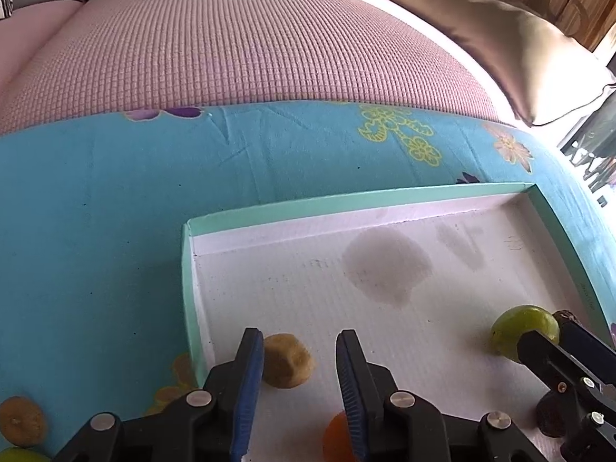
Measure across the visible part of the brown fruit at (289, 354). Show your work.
Real span ≈ 2.5 cm
Endpoints: (288, 388), (291, 333)
Span in pixels = √((291 - 288)² + (388 - 333)²) = 55 px
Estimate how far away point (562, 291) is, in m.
0.21
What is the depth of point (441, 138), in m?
0.27
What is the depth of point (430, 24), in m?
0.51
